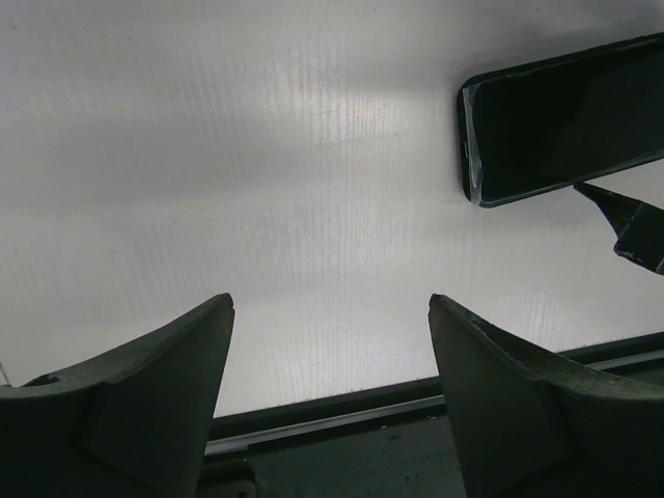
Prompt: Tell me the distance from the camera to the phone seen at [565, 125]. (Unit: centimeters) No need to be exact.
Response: 23 centimetres

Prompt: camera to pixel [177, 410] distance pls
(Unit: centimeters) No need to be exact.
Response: 10 centimetres

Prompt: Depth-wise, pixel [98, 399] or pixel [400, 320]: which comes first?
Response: pixel [98, 399]

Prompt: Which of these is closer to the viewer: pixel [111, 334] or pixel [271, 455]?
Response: pixel [111, 334]

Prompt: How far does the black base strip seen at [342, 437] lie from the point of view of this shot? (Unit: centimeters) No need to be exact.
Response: 30 centimetres

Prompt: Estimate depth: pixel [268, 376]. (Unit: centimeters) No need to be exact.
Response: 27 centimetres

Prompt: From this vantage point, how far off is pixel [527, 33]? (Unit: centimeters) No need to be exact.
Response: 22 centimetres

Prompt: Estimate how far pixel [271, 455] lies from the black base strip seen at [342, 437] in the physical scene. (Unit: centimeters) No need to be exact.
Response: 5 centimetres

